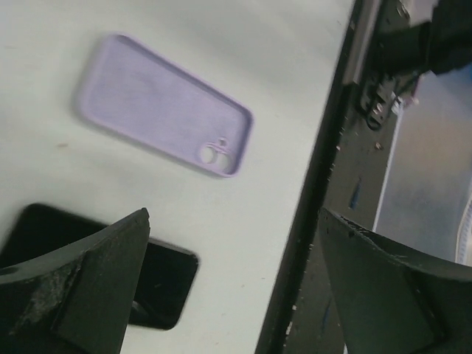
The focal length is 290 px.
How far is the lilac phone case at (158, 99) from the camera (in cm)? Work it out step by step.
Real size ≈ 15.1 cm
Edge pixels: (90, 70), (247, 138)
Apparent size = √((247 − 90)² + (138 − 70)²) = 171 px
Distance = focal length × real size ÷ apparent size = 290 × 15.1 ÷ 171 = 25.6 cm
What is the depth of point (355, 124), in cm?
39.7
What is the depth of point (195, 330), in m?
0.276
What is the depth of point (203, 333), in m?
0.282
